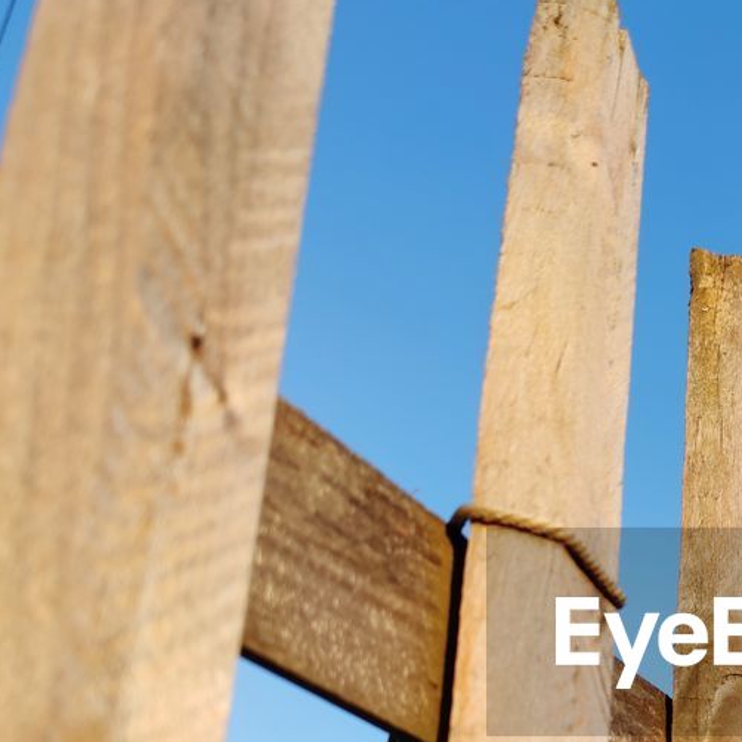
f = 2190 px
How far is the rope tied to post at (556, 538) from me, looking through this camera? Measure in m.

Roughly 1.156 metres from the viewpoint.

